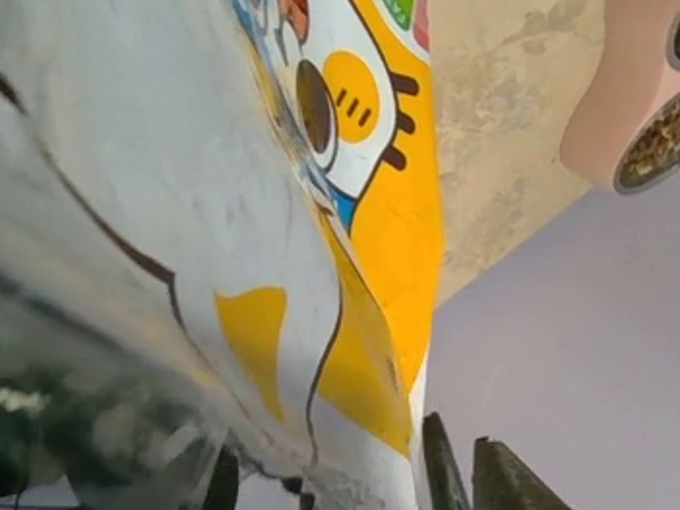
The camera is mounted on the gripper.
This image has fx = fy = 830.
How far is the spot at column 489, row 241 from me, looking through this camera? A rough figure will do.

79 cm

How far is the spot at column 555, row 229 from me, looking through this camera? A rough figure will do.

85 cm

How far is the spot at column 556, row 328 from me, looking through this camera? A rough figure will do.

81 cm

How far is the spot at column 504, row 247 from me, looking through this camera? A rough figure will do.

82 cm

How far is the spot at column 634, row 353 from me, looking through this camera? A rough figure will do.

78 cm

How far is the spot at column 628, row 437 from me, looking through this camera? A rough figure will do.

75 cm

